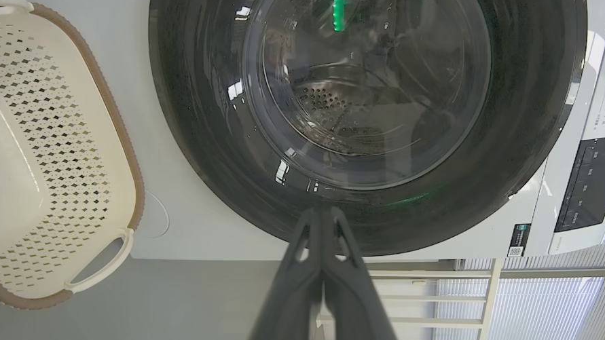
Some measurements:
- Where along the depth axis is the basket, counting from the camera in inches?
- ~16.4 in
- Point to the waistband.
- I'd need a view that shows the waistband, and this one doesn't.
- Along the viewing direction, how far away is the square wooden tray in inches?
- I don't see any square wooden tray in this image.
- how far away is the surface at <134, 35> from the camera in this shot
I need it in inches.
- ~15.5 in
